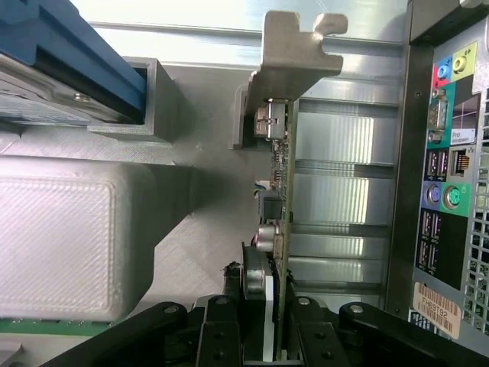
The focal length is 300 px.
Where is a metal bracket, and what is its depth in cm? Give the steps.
Position in the image: (294, 59)
Opposite edges: (262, 60), (340, 70)
Size in the image = √((340 − 262)² + (70 − 60)²) = 79 px
Actual size ≈ 2.0 cm
Depth = focal length × actual size / size in the image = 300 × 2.0 / 79 = 7.6 cm
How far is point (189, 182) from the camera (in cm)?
18.5
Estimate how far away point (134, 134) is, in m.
0.156
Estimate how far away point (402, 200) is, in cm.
18.3
